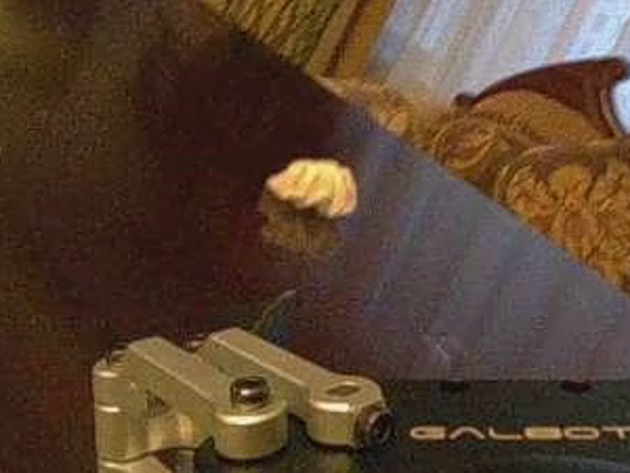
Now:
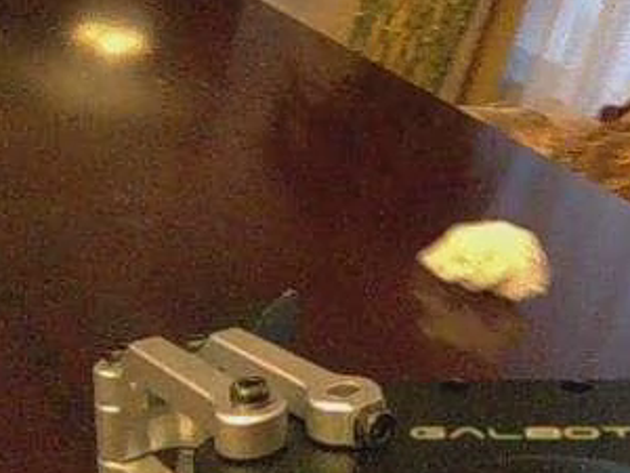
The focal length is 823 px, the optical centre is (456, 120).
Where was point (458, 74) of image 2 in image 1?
[329, 48]
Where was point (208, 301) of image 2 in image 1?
[103, 195]
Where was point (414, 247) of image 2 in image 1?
[260, 178]
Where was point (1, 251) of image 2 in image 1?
out of view
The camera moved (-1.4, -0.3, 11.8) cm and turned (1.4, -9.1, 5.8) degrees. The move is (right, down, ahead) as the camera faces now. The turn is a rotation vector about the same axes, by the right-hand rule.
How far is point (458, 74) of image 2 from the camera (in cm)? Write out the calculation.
Same point in image 1: (329, 48)
Lens distortion: small
Corrected for the turn = (329, 48) rotated by (-1.4, 9.1, -5.8) degrees = (455, 75)
Parallax in x = 455 - 458 = -3 px, too small to triangulate
Depth ≈ 284.7 cm
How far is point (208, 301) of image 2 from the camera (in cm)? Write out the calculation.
Same point in image 1: (103, 195)
Lens distortion: small
Corrected for the turn = (103, 195) rotated by (-1.4, 9.1, -5.8) degrees = (258, 238)
Parallax in y = 238 - 301 = -63 px
Pixels from centre = 238 - 120 = 118 px
Depth = (focal length * move down - pixels from centre * move ahead) / parallax = (823 * (-0.3) - 118 * 11.8) / (-63) = (-246.9 - 1392.4) / (-63) = -1639.3 / (-63) = 26.0 cm
